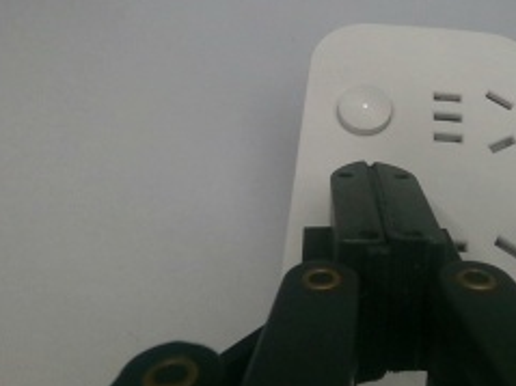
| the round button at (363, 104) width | 1.5 cm |
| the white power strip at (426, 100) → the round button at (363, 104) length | 1.9 cm |
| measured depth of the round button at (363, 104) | 13.6 cm |
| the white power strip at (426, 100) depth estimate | 13.8 cm |
